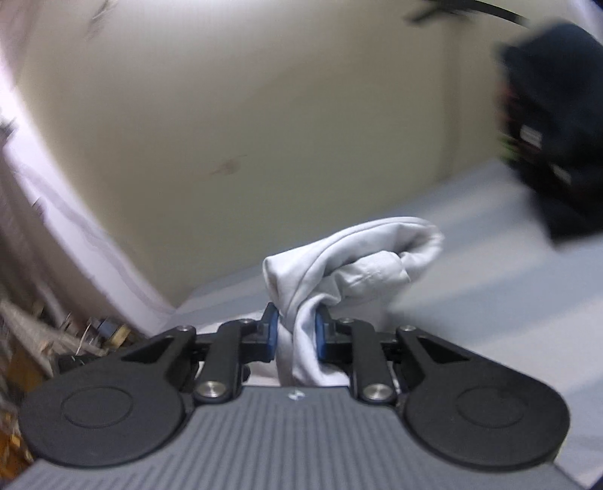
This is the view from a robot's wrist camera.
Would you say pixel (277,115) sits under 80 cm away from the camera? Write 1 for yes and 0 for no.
1
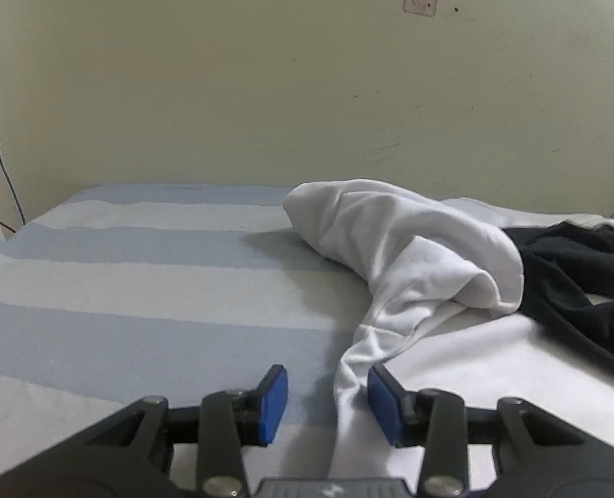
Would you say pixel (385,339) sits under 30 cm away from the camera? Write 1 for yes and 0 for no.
1
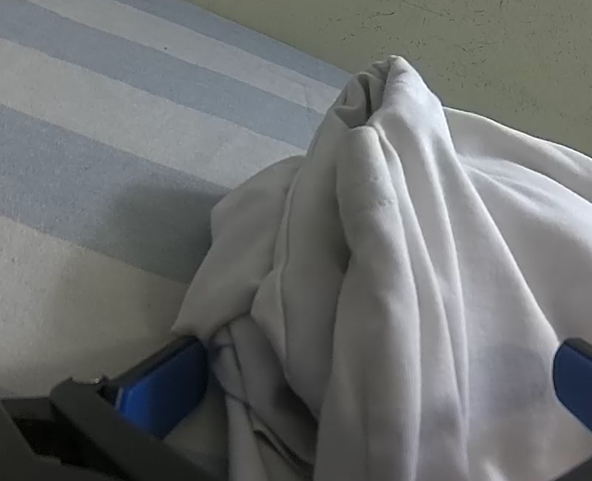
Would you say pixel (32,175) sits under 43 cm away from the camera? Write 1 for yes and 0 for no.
1
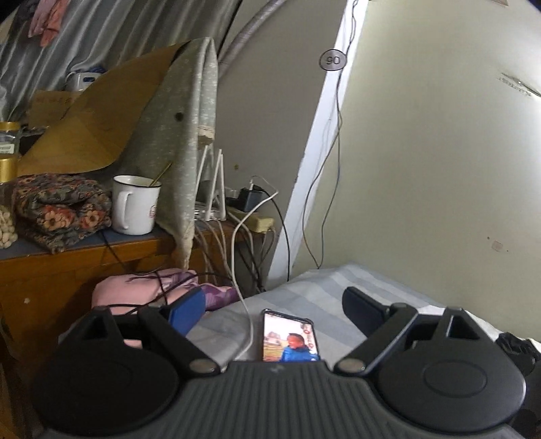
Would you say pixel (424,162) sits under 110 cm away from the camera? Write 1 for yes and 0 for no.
1
